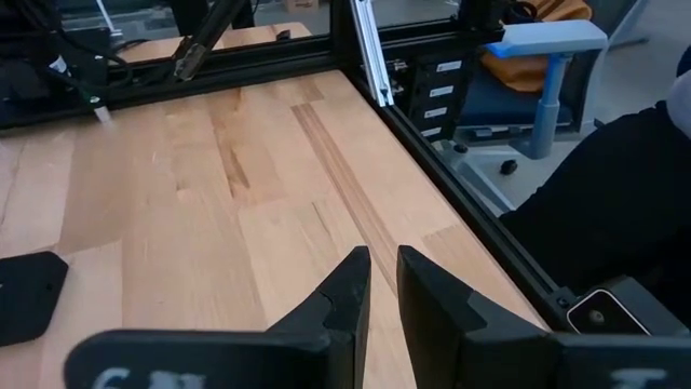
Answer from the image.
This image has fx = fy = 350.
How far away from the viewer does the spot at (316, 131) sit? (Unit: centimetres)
40.3

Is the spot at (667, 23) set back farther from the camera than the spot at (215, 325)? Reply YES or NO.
YES

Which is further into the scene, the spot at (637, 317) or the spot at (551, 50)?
spot at (551, 50)

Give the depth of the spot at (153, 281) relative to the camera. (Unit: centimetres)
26.7

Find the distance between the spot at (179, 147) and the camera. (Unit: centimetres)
37.5

